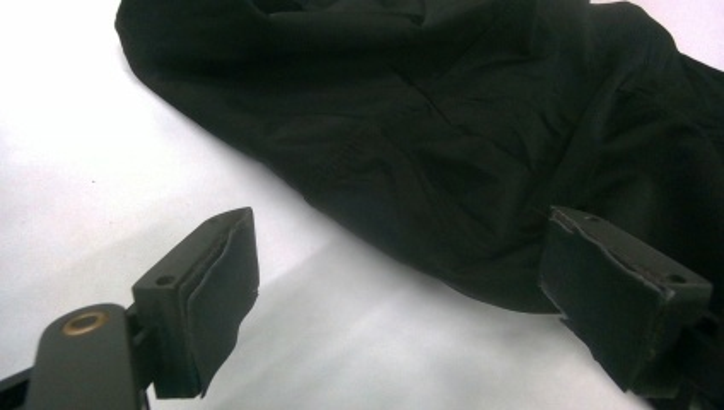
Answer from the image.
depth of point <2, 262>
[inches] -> 4.6
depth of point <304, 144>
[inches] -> 5.5
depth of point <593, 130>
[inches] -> 7.1
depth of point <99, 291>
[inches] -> 4.7
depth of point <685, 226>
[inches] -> 6.4
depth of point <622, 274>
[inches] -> 2.8
